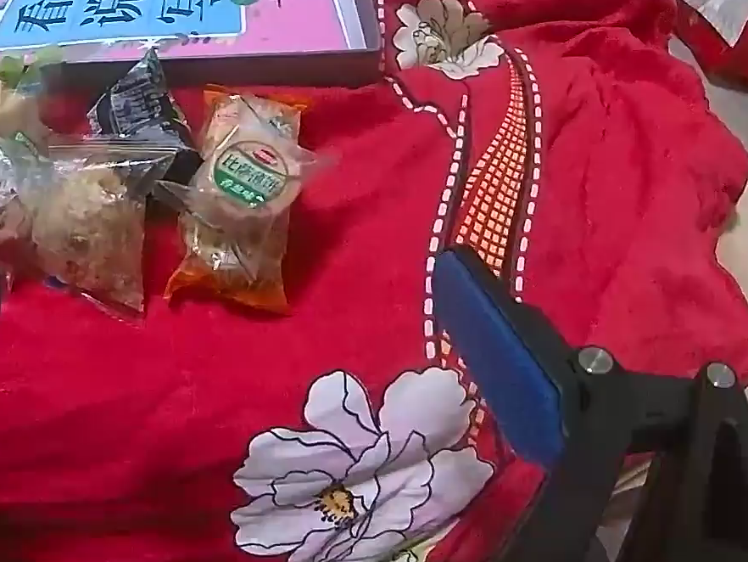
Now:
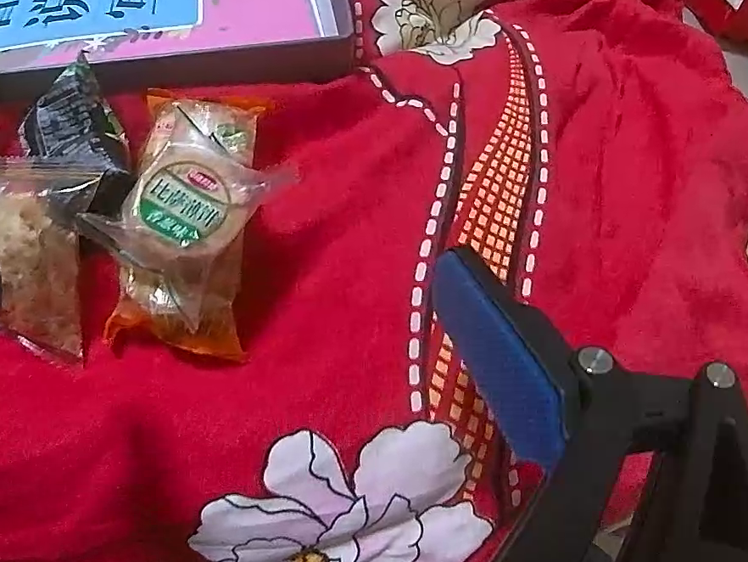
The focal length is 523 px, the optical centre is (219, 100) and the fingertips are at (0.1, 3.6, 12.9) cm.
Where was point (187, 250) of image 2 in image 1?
[254, 210]
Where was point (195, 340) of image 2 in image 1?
[248, 293]
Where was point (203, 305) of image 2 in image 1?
[260, 261]
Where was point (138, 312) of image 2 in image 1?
[201, 268]
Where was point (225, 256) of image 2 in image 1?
[279, 222]
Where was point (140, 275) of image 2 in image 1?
[205, 236]
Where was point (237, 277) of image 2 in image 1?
[284, 243]
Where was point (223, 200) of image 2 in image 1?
[282, 172]
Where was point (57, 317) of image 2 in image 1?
[124, 275]
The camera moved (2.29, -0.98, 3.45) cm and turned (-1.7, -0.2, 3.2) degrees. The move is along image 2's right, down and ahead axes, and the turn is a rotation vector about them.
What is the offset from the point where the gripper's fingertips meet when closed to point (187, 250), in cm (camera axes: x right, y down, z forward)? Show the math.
Same point in image 1: (254, 210)
Lens distortion: small
Corrected for the turn = (254, 210) rotated by (1.7, 0.2, -3.2) degrees = (261, 192)
Disparity in x = 261 - 187 = 74 px
Pixels from centre = 261 - 219 = 42 px
Depth = (focal length * move right - pixels from centre * move ahead) / disparity = (523 * 2.29 - 42 * 3.45) / 74 = (1197.67 - 144.9) / 74 = 1052.77 / 74 = 14.2 cm
Right of the camera = (x - centre x) * depth / focal length = (187 - 219) * 14.2 / 523 = -0.9 cm
Down from the camera = (y - centre y) * depth / focal length = (250 - 100) * 14.2 / 523 = 4.1 cm
Offset = (right, down, depth) - fingertips = (-0.9, 4.1, 14.2) - (0.1, 3.6, 12.9) = (-1.0, 0.5, 1.3) cm
Between the fingers? maybe
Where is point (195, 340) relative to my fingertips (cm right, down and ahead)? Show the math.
Same point in image 1: (248, 293)
Lens distortion: too large to triangulate
Estimated depth ≈ 15.1 cm
Right of the camera ≈ -0.8 cm
Down from the camera ≈ 7.5 cm
Offset = (right, down, depth) - fingertips = (-0.8, 7.5, 15.1) - (0.1, 3.6, 12.9) = (-0.9, 3.9, 2.2) cm
Between the fingers? no
